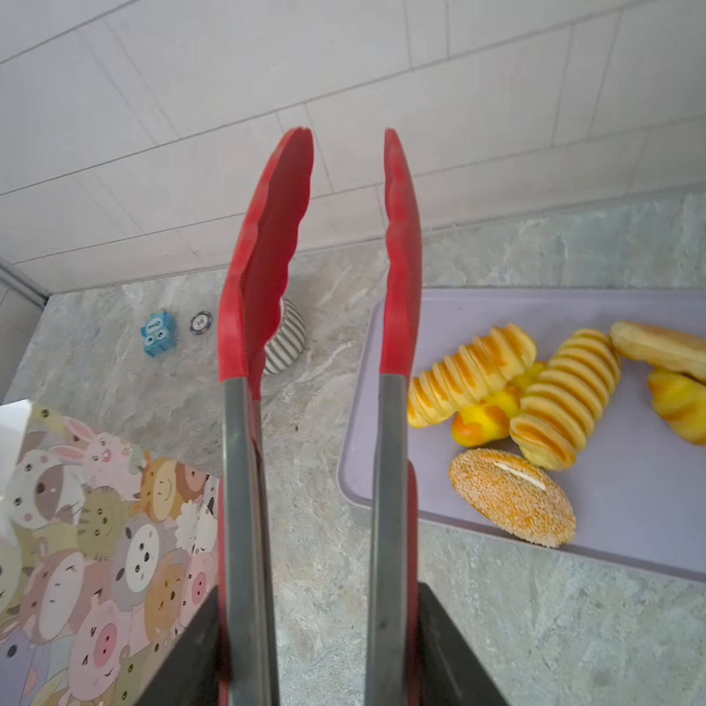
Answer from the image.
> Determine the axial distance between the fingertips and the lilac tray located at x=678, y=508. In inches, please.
7.9 inches
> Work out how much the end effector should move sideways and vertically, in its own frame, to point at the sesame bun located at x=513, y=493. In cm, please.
17.5 centimetres right / 15.2 centimetres down
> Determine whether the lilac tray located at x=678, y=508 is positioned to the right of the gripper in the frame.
yes
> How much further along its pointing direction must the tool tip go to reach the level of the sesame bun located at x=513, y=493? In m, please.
0.206 metres
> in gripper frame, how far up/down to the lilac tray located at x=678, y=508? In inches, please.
6.4 inches down
